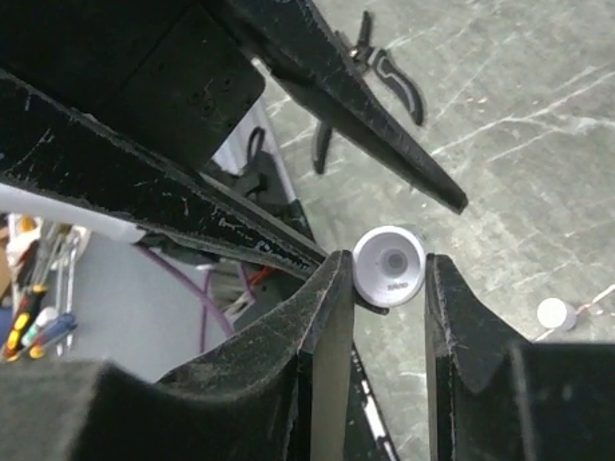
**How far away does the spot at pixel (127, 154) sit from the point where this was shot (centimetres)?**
Looks like 13.6 centimetres.

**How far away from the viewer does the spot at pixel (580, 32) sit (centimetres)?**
I'd say 41.6 centimetres.

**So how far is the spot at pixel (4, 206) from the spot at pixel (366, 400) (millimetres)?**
The distance is about 310 millimetres.

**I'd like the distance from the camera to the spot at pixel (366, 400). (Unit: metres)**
Its depth is about 0.488 metres.

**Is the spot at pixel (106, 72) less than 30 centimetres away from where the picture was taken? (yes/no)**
yes

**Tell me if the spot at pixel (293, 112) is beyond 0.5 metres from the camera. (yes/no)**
yes

